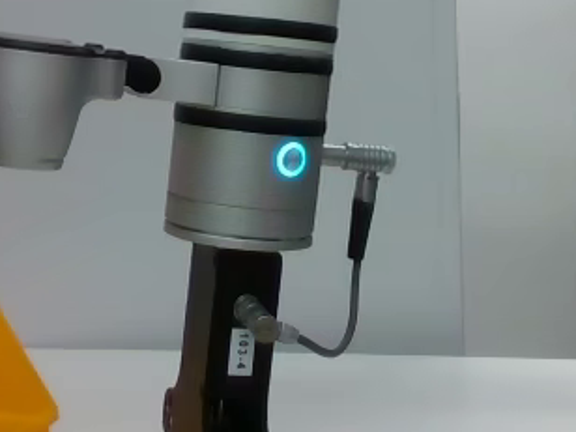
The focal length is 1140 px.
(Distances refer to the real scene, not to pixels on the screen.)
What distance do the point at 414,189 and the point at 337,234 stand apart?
2.59 inches

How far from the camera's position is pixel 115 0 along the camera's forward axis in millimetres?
847

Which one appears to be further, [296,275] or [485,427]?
[296,275]

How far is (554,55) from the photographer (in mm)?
2560

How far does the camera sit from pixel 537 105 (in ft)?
8.470

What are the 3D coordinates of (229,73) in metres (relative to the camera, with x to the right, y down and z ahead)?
(-0.021, -0.050, 0.397)

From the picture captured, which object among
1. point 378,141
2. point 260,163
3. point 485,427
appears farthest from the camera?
point 378,141

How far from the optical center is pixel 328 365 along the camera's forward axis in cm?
81.8

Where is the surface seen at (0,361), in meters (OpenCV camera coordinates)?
(-0.135, 0.069, 0.537)

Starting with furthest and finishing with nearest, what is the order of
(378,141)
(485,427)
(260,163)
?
(378,141), (485,427), (260,163)

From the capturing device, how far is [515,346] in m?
2.668

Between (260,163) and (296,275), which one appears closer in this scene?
(260,163)

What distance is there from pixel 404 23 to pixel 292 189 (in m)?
0.448

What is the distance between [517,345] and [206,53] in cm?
236.0

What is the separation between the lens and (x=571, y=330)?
2.638 metres

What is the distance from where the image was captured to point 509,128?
102.31 inches

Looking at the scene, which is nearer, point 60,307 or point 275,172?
point 275,172

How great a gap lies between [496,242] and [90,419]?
79.39 inches

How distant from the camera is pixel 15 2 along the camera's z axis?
0.857 m

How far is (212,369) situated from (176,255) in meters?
0.464

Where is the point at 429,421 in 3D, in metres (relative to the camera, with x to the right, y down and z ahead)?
(0.084, 0.122, 0.695)

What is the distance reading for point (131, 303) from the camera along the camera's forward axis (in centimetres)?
87.9

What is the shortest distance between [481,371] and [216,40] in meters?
0.455
